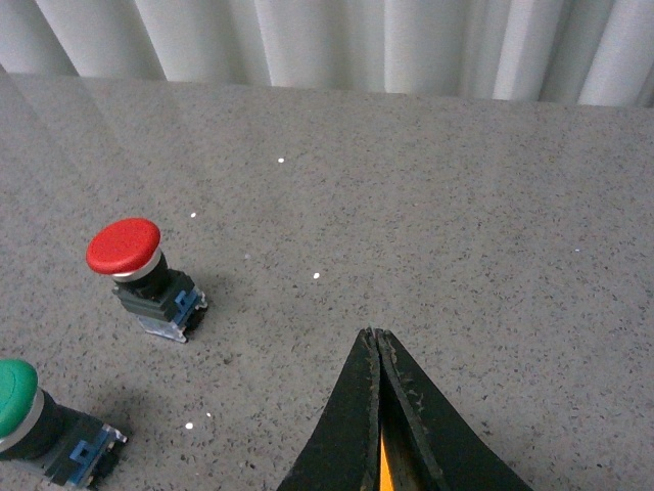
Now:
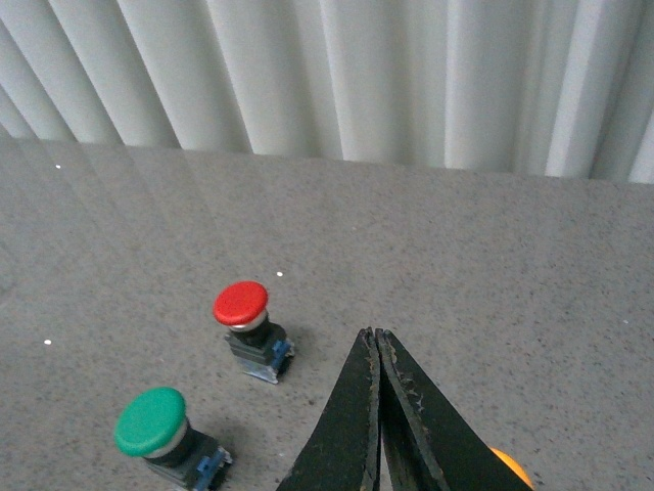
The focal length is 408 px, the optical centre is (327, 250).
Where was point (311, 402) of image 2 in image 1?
[226, 361]
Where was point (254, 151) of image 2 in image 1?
[168, 78]
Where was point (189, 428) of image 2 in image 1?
[53, 407]
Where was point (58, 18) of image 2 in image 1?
out of view
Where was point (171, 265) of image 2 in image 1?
[60, 210]
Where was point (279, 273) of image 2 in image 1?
[192, 214]
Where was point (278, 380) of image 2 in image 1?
[187, 337]
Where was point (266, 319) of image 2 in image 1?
[160, 265]
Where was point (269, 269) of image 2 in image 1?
[181, 210]
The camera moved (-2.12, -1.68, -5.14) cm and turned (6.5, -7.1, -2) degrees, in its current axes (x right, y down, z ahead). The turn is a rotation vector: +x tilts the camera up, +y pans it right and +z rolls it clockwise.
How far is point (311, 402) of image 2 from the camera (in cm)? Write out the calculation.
Match in image 1: (226, 361)
Lens distortion: small
Without the rotation = (226, 361) rotated by (-6.5, 7.1, 2) degrees = (271, 406)
Disparity in x = 271 - 311 = -40 px
Pixels from centre = 271 - 327 = -56 px
Depth = (focal length * move right - pixels from centre * move ahead) / disparity = (408 * (-2.12) - (-56) * (-5.14)) / (-40) = (-864.96 - 287.84) / (-40) = -1152.8 / (-40) = 28.8 cm
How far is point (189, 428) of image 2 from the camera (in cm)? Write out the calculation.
Match in image 1: (53, 407)
Lens distortion: small
Without the rotation = (53, 407) rotated by (-6.5, 7.1, 2) degrees = (104, 440)
Disparity in x = 104 - 189 = -85 px
Pixels from centre = 104 - 327 = -223 px
Depth = (focal length * move right - pixels from centre * move ahead) / disparity = (408 * (-2.12) - (-223) * (-5.14)) / (-85) = (-864.96 - 1146.22) / (-85) = -2011.18 / (-85) = 23.7 cm
